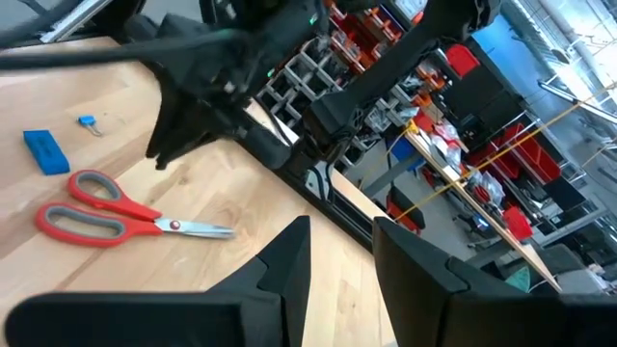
Question: The tiny blue block at <43, 147> — depth? Tell me briefly.
Answer: Roughly 0.292 metres from the viewpoint.

Question: What distance separates the red-handled scissors from the camera? Tell me briefly.
Answer: 0.317 metres, roughly.

Question: How far is the tiny blue block at <43, 147> laterally from where the fingertips are? Tell me briefly.
Answer: About 0.265 metres to the left, I think.

Question: Before grasping the red-handled scissors, does the gripper need to go left?
Answer: yes

